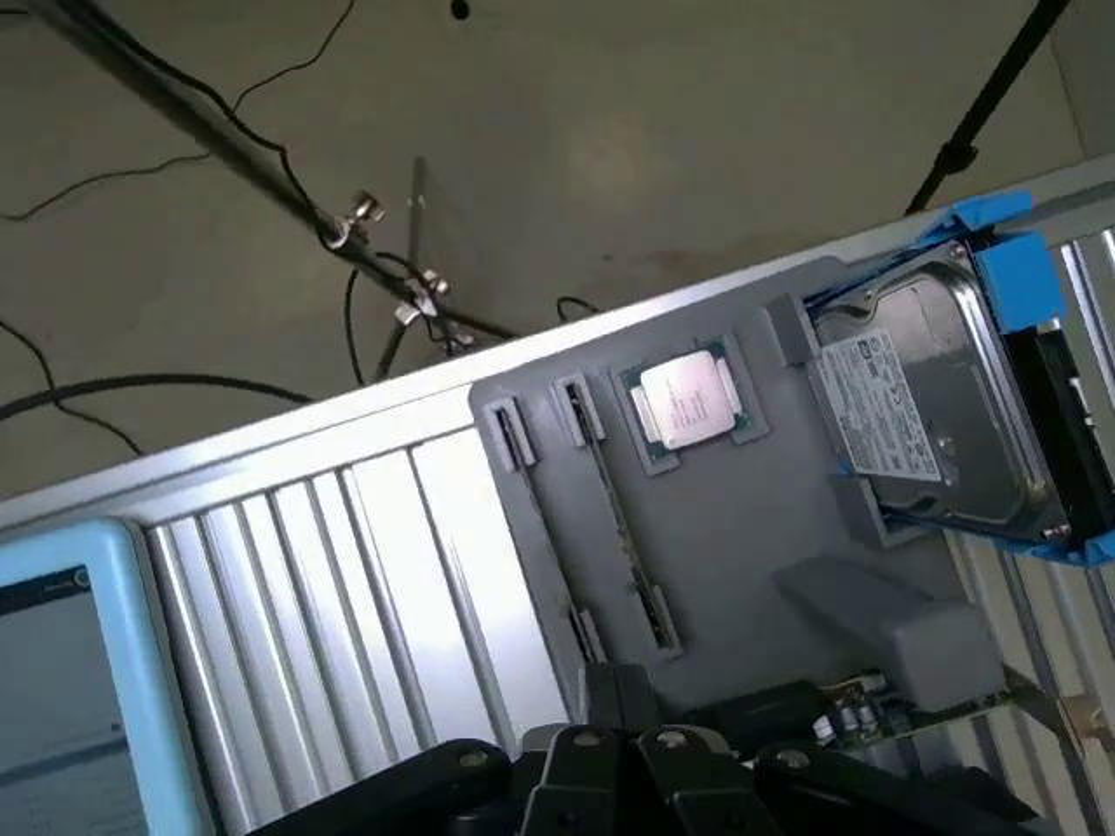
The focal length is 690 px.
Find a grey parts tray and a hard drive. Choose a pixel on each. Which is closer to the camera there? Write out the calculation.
Grey parts tray: pixel (741, 505), depth ≈ 35.0 cm
Hard drive: pixel (912, 373), depth ≈ 24.8 cm
Comparison: 24.8 < 35.0
Answer: hard drive
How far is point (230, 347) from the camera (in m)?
1.230
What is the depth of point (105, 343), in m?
1.234
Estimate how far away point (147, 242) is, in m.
1.241
